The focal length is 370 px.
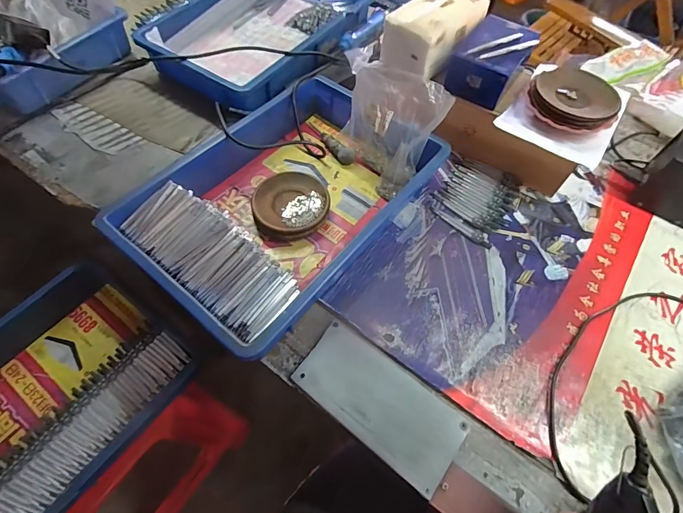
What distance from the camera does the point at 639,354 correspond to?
48.5 centimetres

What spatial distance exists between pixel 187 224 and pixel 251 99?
28.6cm

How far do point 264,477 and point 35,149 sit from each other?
825 millimetres

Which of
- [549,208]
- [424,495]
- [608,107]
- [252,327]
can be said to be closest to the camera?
[424,495]

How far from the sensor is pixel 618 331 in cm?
49.9

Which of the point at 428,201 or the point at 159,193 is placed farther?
the point at 428,201

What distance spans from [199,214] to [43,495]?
1.396 ft

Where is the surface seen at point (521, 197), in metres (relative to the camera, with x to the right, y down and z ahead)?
(0.298, -0.097, 0.615)

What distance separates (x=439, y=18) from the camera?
543 millimetres

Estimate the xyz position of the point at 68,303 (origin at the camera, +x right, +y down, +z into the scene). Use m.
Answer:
(-0.464, 0.080, 0.632)

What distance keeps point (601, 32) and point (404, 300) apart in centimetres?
112.6

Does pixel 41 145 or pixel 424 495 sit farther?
pixel 41 145

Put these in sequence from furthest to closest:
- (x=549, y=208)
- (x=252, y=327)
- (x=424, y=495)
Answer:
1. (x=549, y=208)
2. (x=252, y=327)
3. (x=424, y=495)

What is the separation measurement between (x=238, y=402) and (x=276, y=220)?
637mm

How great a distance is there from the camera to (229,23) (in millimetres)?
822

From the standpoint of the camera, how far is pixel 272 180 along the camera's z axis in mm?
585

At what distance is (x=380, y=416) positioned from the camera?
432mm

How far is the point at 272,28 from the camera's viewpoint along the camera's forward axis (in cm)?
82.3

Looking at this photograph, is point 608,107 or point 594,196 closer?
point 608,107

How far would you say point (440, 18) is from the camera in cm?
54.5

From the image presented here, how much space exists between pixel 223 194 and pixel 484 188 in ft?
1.401

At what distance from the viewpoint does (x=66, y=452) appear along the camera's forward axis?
52.0 centimetres

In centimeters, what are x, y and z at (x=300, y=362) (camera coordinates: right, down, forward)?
(-5.2, 13.2, 46.2)
